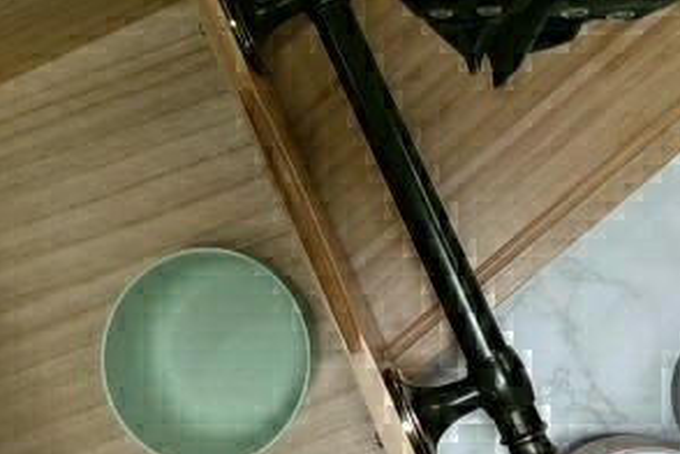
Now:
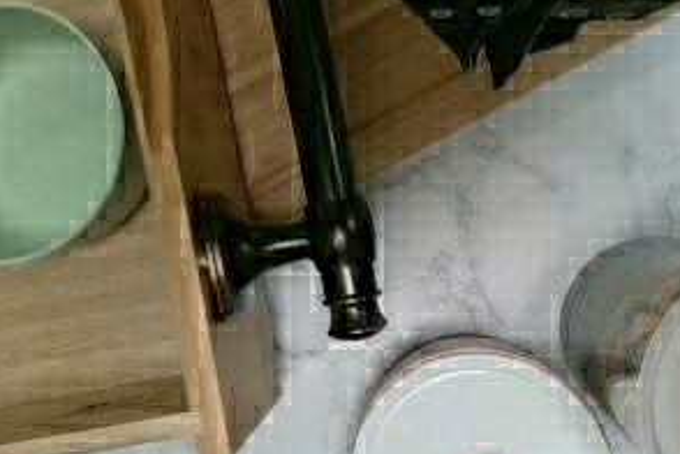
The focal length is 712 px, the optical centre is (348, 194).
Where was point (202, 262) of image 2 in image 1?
[405, 424]
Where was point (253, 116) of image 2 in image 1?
[378, 289]
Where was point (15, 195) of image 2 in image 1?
[199, 398]
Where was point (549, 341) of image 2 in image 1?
[666, 425]
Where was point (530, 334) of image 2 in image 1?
[650, 423]
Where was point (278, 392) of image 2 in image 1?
out of view
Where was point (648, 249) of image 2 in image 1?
out of view
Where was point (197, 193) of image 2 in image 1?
[383, 373]
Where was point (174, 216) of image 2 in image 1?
[380, 399]
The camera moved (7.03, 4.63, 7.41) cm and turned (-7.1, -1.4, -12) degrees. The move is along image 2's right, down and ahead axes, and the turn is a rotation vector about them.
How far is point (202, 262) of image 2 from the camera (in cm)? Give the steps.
Match in image 1: (405, 424)
Lens distortion: small
Without the rotation = (405, 424) rotated by (7.1, 1.4, 12) degrees = (382, 339)
Parallax in x = 382 - 202 = 180 px
Pixels from centre = 382 - 348 = 34 px
Depth = (focal length · move right - pixels from centre · move ahead) / parallax = (712 · 7.03 - 34 · 7.41) / 180 = (5005.36 - 251.94) / 180 = 4753.42 / 180 = 26.4 cm
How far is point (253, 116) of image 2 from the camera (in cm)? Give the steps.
Match in image 1: (378, 289)
Lens distortion: small
Without the rotation = (378, 289) rotated by (7.1, 1.4, 12) degrees = (384, 207)
Parallax in x = 384 - 253 = 131 px
Pixels from centre = 384 - 348 = 36 px
Depth = (focal length · move right - pixels from centre · move ahead) / parallax = (712 · 7.03 - 36 · 7.41) / 131 = (5005.36 - 266.76) / 131 = 4738.6 / 131 = 36.2 cm
